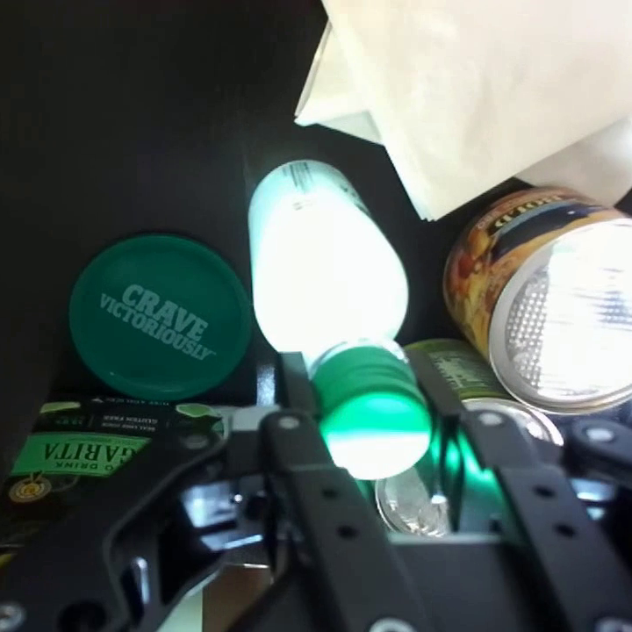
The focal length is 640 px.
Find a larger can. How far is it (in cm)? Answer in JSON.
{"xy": [572, 286], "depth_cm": 25.5}
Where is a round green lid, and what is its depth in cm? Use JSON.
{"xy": [159, 312], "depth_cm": 31.1}
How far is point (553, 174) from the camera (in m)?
0.292
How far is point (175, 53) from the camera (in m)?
0.268
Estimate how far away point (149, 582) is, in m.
0.103
